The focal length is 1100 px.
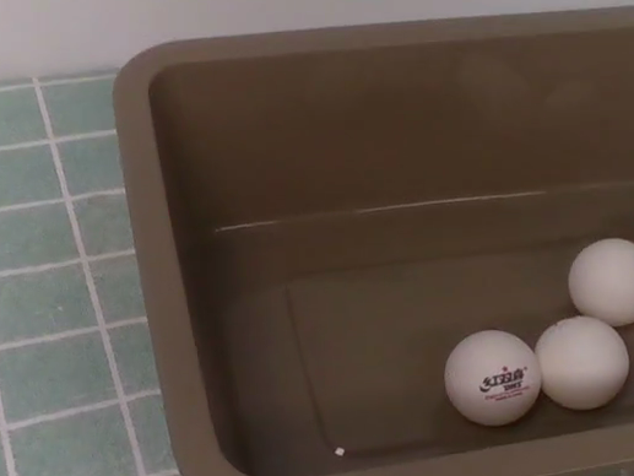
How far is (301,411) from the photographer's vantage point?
0.457m

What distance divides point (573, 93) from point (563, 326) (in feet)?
0.395

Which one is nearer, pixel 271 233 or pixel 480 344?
pixel 480 344

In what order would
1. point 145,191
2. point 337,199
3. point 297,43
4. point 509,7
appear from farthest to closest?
point 509,7
point 337,199
point 297,43
point 145,191

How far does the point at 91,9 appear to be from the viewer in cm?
56.2

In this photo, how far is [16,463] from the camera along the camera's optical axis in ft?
1.440

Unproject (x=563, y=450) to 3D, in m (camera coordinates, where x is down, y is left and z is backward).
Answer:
(0.070, -0.081, -0.358)

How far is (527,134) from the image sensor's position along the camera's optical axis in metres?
0.531

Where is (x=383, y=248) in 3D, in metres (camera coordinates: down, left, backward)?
(0.005, -0.031, -0.523)

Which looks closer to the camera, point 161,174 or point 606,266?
point 161,174

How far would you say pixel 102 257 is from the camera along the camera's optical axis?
0.513m

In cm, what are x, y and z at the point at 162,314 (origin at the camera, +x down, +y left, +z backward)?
(2.6, 5.3, -38.2)

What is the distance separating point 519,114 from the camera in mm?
521

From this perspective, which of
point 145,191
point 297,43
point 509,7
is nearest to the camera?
point 145,191

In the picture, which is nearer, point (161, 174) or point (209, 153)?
point (161, 174)

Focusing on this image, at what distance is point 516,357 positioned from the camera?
17.62 inches

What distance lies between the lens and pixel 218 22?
0.593m

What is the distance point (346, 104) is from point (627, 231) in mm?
162

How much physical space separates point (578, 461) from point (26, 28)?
1.162 ft

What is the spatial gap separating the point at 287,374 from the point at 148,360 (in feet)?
0.198

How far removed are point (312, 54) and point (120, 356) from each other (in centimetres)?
15.1

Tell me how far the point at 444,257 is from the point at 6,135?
0.223 meters

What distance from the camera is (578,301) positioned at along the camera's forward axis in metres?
0.501
